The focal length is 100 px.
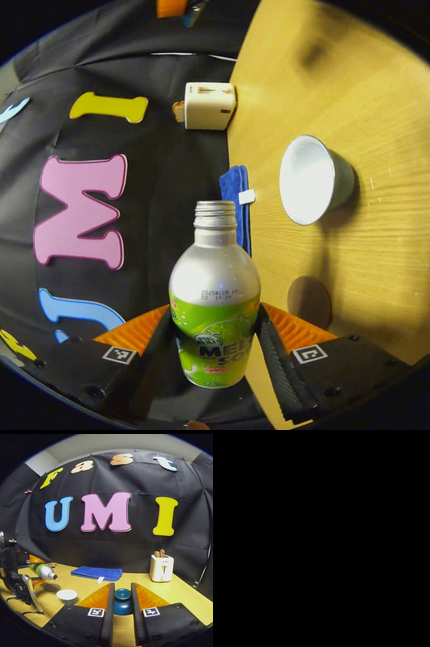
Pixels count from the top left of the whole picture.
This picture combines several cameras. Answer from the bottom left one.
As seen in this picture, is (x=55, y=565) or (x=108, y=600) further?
(x=55, y=565)

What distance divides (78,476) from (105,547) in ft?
2.82

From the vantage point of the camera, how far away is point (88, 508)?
2.343ft

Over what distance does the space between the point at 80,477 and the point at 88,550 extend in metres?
0.81

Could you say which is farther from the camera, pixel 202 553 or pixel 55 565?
pixel 55 565

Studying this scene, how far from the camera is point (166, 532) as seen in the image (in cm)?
55.6

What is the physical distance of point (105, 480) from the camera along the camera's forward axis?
2.209ft

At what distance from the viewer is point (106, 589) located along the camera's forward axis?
0.389 feet

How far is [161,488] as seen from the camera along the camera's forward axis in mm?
522

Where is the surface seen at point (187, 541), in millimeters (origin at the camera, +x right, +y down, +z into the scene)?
(543, 2, 476)

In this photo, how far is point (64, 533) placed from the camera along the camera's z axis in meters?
0.80

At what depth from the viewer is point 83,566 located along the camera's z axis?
31.69 inches

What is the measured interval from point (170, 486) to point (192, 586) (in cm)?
90.2

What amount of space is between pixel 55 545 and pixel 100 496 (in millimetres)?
654

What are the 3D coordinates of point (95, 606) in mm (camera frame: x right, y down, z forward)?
(-15, 75, 74)

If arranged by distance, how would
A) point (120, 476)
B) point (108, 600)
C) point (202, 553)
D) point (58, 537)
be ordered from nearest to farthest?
point (108, 600)
point (202, 553)
point (120, 476)
point (58, 537)

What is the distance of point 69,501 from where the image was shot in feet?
2.47
